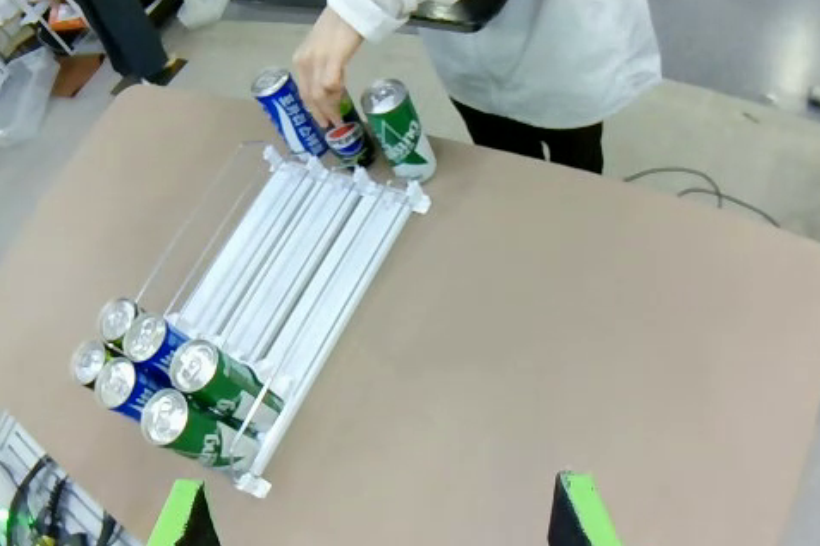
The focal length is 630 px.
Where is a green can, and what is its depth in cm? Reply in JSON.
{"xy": [385, 102], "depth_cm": 63.3}
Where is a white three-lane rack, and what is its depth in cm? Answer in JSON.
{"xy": [294, 236], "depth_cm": 74.7}
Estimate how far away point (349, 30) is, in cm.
59.3
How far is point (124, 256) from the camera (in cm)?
84.3
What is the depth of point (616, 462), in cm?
52.4
